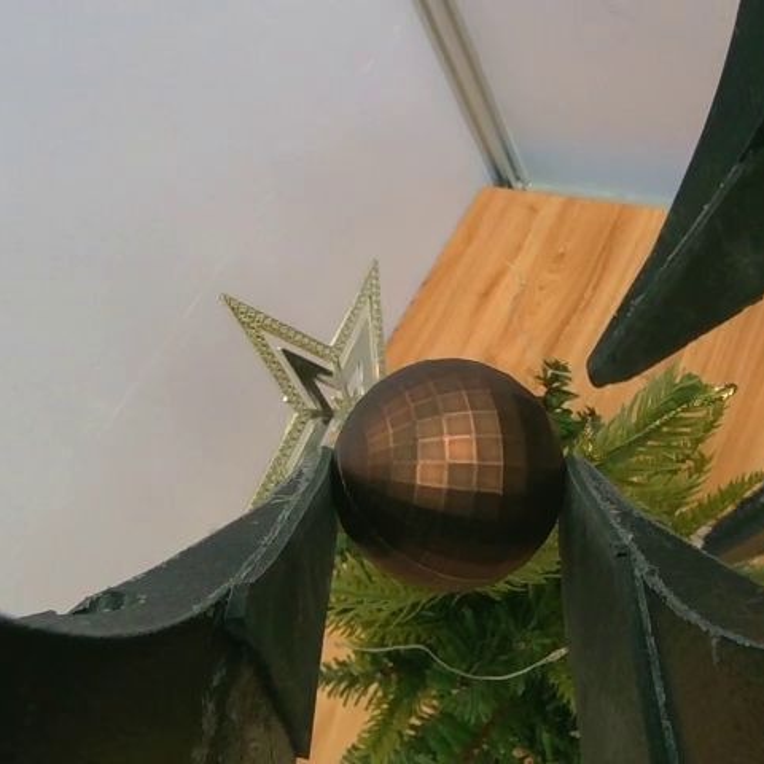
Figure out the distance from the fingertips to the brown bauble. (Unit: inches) 1.0
